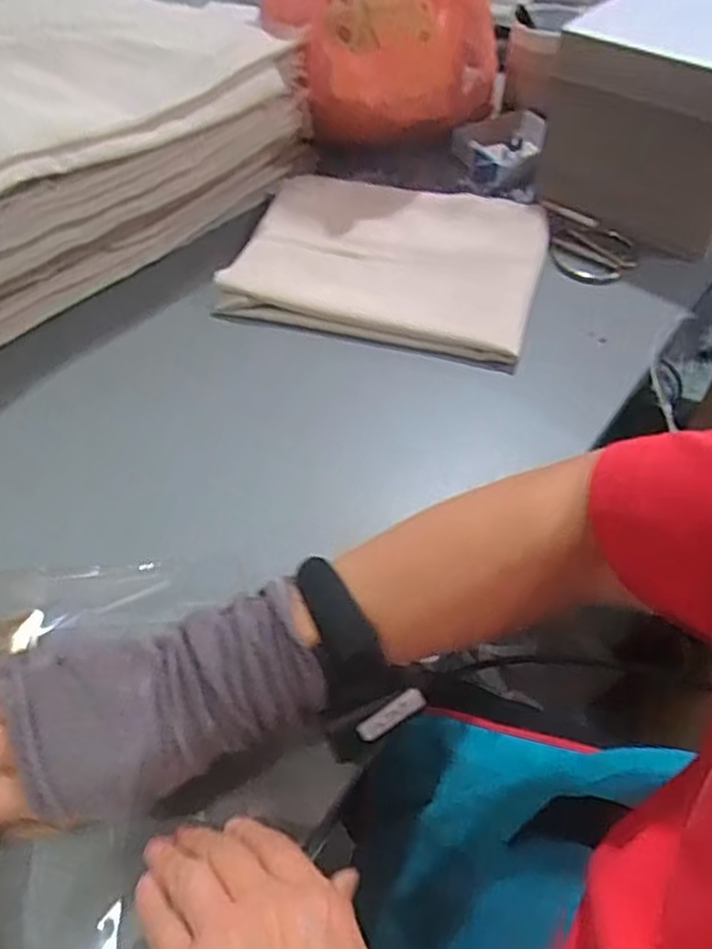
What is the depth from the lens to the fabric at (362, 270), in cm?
69.3
